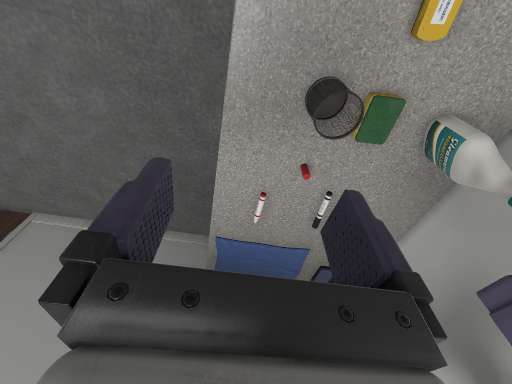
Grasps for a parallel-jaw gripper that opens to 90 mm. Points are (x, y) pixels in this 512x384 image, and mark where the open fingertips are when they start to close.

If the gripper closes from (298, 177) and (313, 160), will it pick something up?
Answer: Yes

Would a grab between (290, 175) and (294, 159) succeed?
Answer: No

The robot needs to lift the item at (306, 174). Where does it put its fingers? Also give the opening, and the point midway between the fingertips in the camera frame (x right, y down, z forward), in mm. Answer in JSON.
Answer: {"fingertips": [[297, 171], [313, 166]], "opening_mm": 38, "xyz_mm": [119, -56, 536]}

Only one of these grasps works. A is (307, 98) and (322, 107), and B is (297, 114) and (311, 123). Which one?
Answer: A

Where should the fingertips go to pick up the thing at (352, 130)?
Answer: [[312, 127], [357, 91]]

